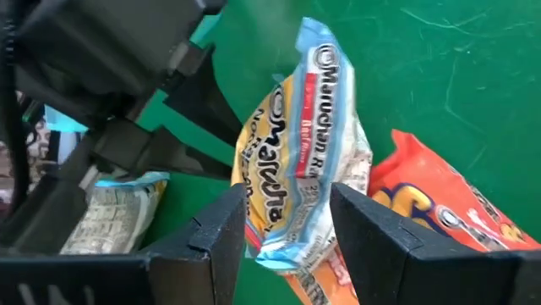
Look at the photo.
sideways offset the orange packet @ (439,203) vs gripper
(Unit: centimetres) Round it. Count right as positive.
7
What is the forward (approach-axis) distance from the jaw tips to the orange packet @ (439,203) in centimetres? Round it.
1
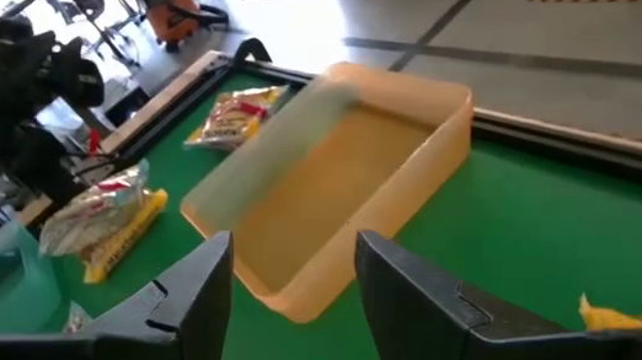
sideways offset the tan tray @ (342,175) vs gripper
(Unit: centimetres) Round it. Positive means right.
7
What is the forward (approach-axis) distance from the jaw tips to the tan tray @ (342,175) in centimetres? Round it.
32
